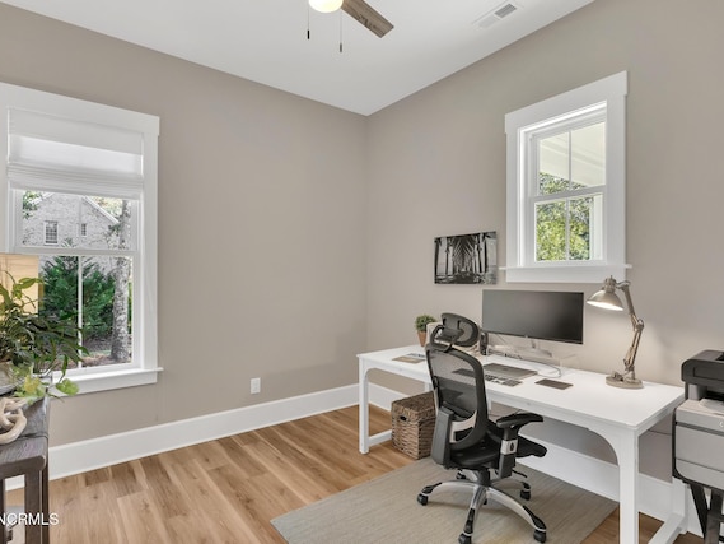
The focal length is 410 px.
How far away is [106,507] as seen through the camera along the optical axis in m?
2.22

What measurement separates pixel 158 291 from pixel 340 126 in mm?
2260

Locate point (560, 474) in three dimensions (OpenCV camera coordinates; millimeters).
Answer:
(1233, 1259, 2566)

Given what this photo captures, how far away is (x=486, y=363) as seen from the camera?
8.52 ft

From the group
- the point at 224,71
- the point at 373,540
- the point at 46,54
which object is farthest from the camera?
the point at 224,71

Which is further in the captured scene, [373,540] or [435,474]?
[435,474]

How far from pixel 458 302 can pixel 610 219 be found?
1209mm

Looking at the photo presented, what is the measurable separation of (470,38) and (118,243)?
2836mm

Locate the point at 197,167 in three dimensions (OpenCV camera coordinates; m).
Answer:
(-1.27, -0.80, 3.10)

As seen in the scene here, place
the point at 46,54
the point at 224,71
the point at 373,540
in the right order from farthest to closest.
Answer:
the point at 224,71
the point at 46,54
the point at 373,540

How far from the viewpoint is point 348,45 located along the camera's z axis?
2863mm

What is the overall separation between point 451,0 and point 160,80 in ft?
6.80

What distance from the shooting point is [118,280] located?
286cm

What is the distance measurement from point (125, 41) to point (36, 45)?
52 cm

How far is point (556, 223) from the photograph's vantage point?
8.97 feet

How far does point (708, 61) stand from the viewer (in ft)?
6.80

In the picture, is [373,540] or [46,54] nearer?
[373,540]

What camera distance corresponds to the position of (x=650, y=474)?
2.22m

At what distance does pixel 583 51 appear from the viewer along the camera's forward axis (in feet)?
8.26

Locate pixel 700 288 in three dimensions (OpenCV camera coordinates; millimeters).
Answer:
(1698, 83, 2090)

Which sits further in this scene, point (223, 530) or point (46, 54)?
point (46, 54)

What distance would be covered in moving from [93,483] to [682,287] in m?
3.55

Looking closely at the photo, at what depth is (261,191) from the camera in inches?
135
